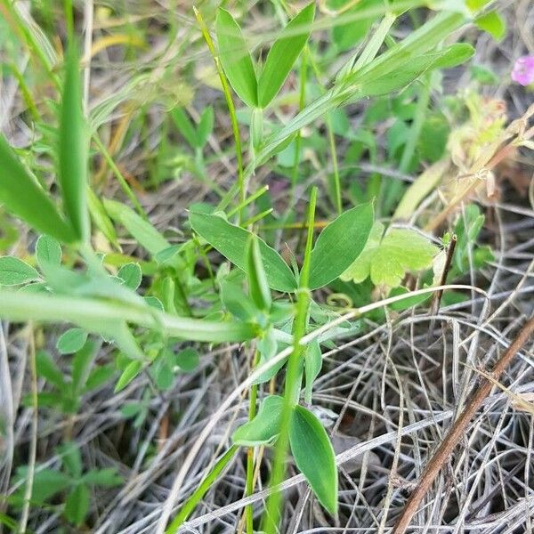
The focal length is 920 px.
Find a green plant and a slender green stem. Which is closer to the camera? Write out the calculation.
Green plant: pixel (68, 484), depth ~ 31.3 cm
Slender green stem: pixel (292, 376), depth ~ 22.4 cm
Depths: 22.4 < 31.3
Closer to the camera: slender green stem
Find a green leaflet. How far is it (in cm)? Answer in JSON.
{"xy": [74, 149], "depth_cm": 19.5}
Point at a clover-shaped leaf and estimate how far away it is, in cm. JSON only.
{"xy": [391, 256], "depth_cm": 28.2}
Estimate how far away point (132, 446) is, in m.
0.328
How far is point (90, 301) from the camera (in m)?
0.195
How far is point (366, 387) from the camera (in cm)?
29.4
